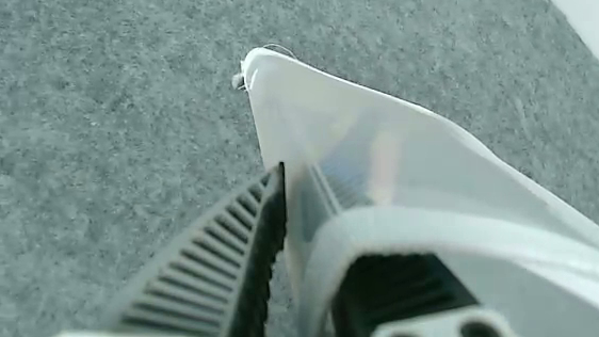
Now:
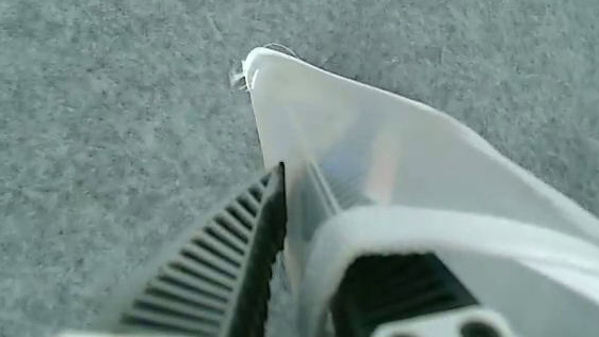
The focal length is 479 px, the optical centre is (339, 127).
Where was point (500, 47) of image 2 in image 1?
[566, 194]
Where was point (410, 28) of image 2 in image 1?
[493, 151]
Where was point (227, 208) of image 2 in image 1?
on the gripper
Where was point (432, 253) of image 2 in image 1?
on the gripper
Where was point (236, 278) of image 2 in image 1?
on the gripper
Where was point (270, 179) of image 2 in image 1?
on the gripper
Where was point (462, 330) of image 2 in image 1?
on the gripper
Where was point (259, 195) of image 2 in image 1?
on the gripper
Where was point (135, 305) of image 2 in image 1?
on the gripper
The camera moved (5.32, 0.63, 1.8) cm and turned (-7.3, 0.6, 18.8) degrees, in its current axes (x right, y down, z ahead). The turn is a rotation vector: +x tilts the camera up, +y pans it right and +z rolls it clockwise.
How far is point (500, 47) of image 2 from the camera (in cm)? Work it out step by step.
In image 1: (566, 194)
Lens distortion: small
Corrected for the turn = (566, 194) rotated by (7.3, -0.6, -18.8) degrees = (560, 58)
Disparity in x = 560 - 500 = 60 px
Pixels from centre = 560 - 339 = 221 px
Depth = (focal length · move right - pixels from centre · move ahead) / disparity = (479 · 5.32 - 221 · 1.8) / 60 = (2548.28 - 397.8) / 60 = 2150.48 / 60 = 35.8 cm
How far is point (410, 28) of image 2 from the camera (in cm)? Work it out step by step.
In image 1: (493, 151)
Lens distortion: small
Corrected for the turn = (493, 151) rotated by (7.3, -0.6, -18.8) degrees = (478, 41)
Disparity in x = 478 - 410 = 68 px
Pixels from centre = 478 - 339 = 139 px
Depth = (focal length · move right - pixels from centre · move ahead) / disparity = (479 · 5.32 - 139 · 1.8) / 68 = (2548.28 - 250.2) / 68 = 2298.08 / 68 = 33.8 cm
